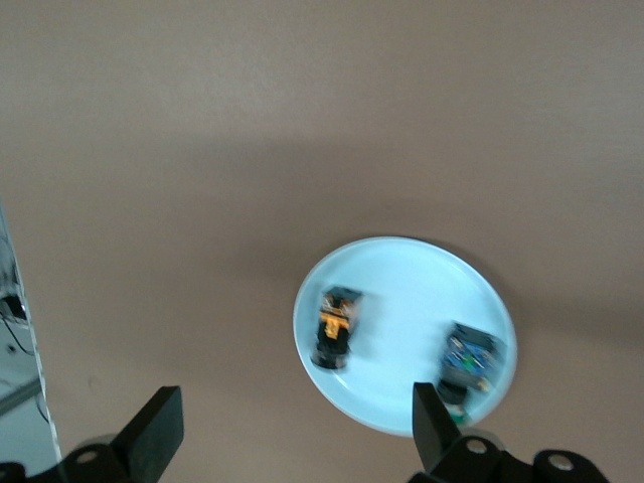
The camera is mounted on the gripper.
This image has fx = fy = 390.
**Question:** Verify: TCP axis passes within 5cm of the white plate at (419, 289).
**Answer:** Nope.

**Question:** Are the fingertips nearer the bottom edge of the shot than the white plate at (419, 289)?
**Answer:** Yep.

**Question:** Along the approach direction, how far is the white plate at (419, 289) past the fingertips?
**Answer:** 15.5cm.

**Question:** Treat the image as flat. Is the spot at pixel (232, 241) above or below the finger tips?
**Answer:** Above.

